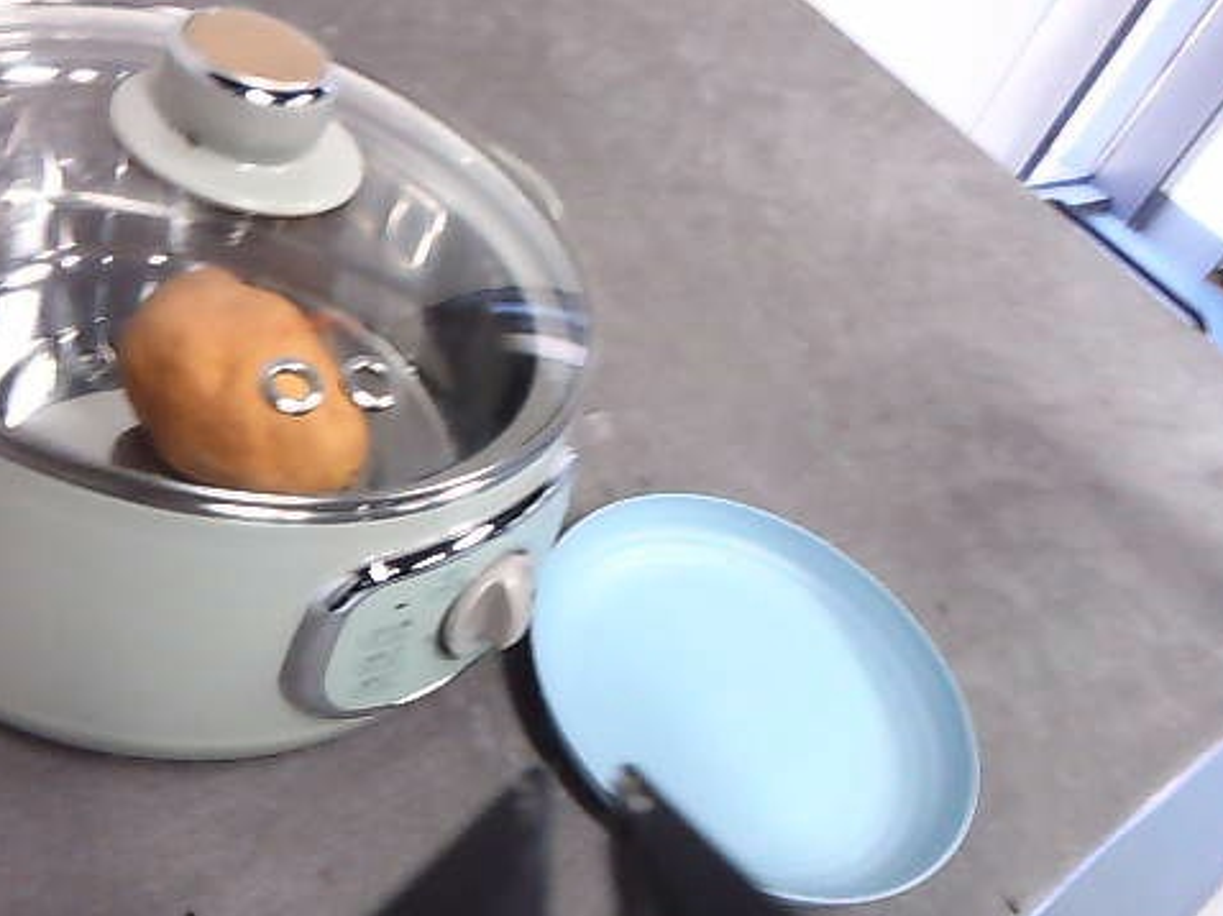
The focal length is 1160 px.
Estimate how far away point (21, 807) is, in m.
0.364
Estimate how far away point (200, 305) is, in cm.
37.5
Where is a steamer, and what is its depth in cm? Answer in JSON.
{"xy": [80, 620], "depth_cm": 31.2}
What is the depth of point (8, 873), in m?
0.350
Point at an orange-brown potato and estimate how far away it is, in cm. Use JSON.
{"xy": [244, 377], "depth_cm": 36.2}
